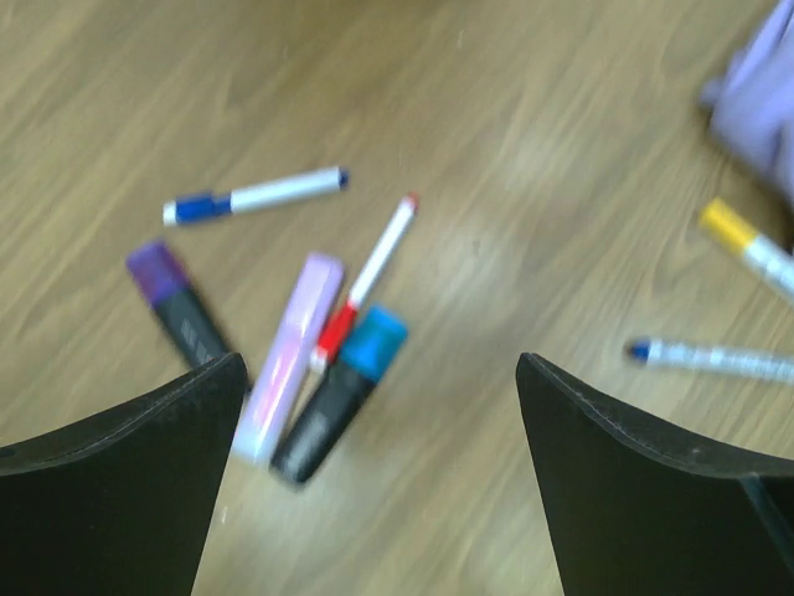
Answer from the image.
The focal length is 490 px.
[INFO] the pink bar tip-to-tip length (inches): 5
[INFO] estimated depth of the blue-cap marker @ <196, 207> (inches): 11
